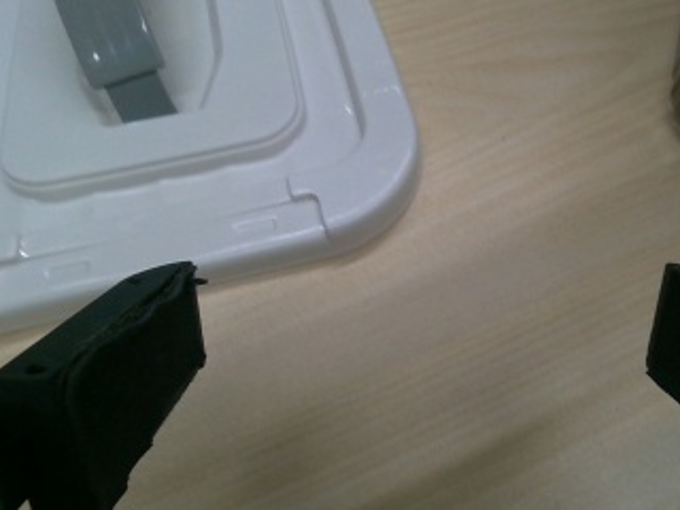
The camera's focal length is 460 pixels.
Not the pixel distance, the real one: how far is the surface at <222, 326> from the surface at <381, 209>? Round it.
Approx. 2 in
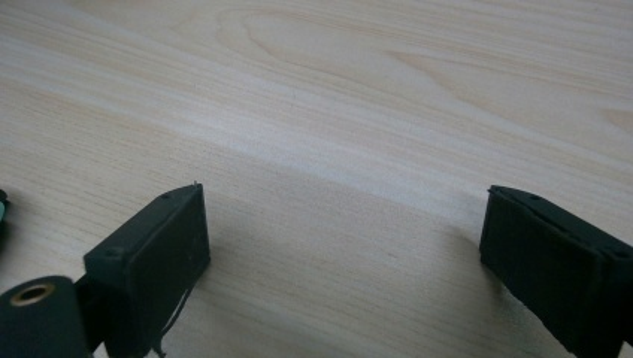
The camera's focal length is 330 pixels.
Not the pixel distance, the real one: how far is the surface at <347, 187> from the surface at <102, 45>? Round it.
Approx. 5 in
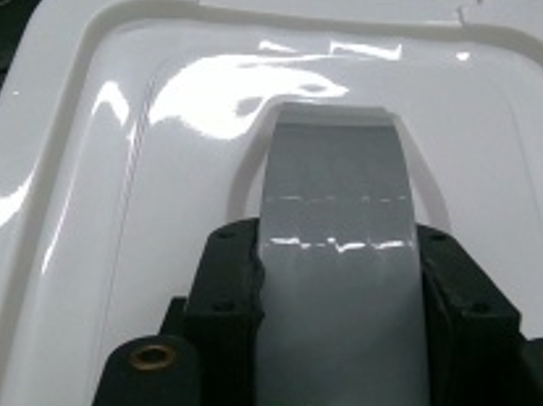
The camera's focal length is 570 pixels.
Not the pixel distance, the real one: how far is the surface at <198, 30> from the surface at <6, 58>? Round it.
Approx. 66 in
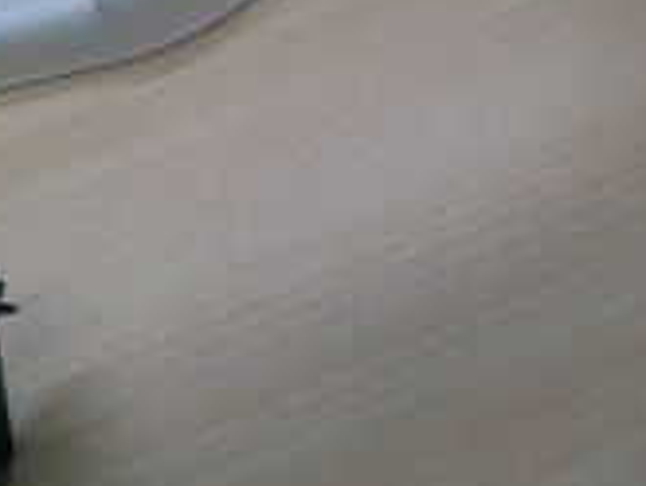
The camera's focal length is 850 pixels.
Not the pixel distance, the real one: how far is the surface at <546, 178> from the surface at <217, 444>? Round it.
Approx. 2 in
